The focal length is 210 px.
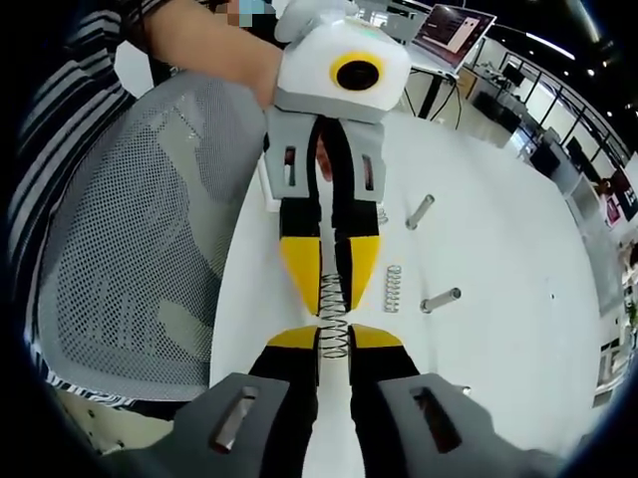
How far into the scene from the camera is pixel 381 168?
136mm

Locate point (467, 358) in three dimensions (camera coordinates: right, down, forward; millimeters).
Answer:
(167, 148, 177)

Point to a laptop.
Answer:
(453,31)

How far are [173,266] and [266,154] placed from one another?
0.162 meters

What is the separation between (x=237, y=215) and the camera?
276 mm

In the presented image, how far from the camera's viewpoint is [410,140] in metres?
0.386

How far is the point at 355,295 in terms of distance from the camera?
4.80 inches

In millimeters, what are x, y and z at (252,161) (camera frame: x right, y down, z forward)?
(-120, -119, 312)

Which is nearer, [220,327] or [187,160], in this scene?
[220,327]

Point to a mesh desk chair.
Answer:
(129,259)

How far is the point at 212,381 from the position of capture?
14.5cm

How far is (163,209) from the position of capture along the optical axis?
0.563 feet

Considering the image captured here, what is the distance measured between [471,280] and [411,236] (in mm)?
108

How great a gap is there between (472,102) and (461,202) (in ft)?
16.114

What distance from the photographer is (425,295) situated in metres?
0.218

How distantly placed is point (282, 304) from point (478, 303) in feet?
0.805

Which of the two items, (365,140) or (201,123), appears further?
(201,123)

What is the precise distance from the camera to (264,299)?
0.199 m
